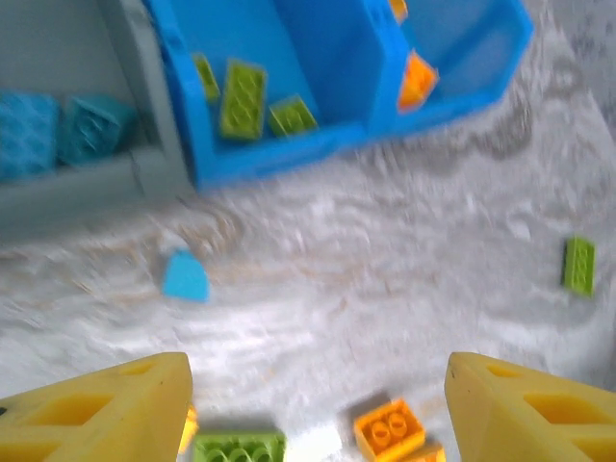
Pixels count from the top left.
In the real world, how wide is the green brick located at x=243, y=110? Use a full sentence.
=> The real width of the green brick located at x=243, y=110 is roughly 3.4 centimetres.
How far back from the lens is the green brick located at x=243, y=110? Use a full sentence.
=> The range from the camera to the green brick located at x=243, y=110 is 31.0 centimetres.
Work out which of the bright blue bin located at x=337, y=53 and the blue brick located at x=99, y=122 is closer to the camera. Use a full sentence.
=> In the depth comparison of the bright blue bin located at x=337, y=53 and the blue brick located at x=99, y=122, the closer one is the blue brick.
